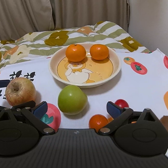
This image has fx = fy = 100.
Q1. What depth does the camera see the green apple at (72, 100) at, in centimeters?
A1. 15.5 cm

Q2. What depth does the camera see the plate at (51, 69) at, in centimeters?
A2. 23.7 cm

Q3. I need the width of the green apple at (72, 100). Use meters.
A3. 0.051 m

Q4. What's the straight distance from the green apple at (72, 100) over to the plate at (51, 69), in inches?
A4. 4.5 in

